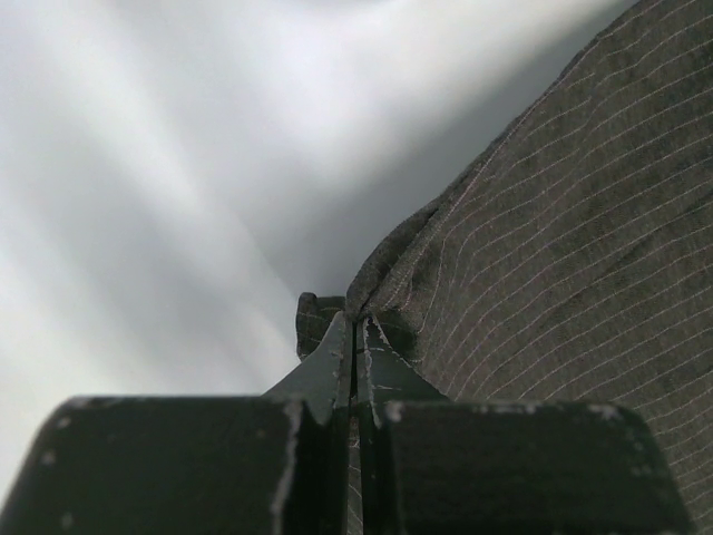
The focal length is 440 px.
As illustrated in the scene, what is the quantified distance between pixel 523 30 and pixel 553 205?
93 mm

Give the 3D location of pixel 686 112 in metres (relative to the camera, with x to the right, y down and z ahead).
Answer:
(0.177, -0.086, 0.232)

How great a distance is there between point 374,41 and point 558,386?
219 mm

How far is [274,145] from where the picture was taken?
0.750 feet

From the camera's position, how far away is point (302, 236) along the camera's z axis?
0.774 ft

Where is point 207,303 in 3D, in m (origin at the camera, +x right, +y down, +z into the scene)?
(-0.085, 0.018, 0.240)

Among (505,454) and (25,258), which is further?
(25,258)

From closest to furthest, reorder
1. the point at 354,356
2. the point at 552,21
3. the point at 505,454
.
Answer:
the point at 505,454, the point at 354,356, the point at 552,21

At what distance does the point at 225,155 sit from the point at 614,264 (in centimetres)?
22.6

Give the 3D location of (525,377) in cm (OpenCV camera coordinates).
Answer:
(9.7, 6.3, 25.3)

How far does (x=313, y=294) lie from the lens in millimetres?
240

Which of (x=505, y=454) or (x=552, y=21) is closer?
(x=505, y=454)

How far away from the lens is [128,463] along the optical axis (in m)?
0.030

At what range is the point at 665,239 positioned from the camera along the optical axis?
24.5 cm

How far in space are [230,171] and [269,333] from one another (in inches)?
3.59

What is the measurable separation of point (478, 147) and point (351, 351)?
0.166m

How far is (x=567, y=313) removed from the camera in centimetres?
25.0

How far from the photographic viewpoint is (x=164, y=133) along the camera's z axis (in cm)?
22.5

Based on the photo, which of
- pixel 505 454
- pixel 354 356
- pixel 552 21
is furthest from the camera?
pixel 552 21

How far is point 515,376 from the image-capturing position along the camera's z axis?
0.252m

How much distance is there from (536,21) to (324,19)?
0.361ft

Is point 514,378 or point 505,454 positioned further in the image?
point 514,378

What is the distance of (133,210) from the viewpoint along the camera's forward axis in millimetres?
231
